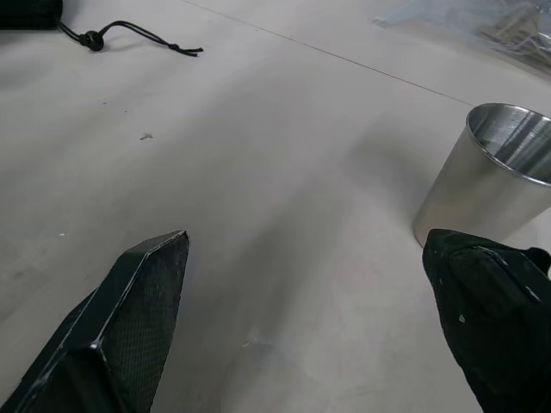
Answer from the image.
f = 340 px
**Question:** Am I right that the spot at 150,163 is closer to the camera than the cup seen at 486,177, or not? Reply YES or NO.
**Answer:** NO

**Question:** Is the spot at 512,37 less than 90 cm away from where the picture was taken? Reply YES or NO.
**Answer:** YES

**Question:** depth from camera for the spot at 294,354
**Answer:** 15.6 cm

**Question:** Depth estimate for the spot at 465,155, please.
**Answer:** 17.7 cm

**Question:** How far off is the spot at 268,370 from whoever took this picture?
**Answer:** 15.0 cm

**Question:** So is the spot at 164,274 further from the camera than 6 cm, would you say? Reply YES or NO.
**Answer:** YES

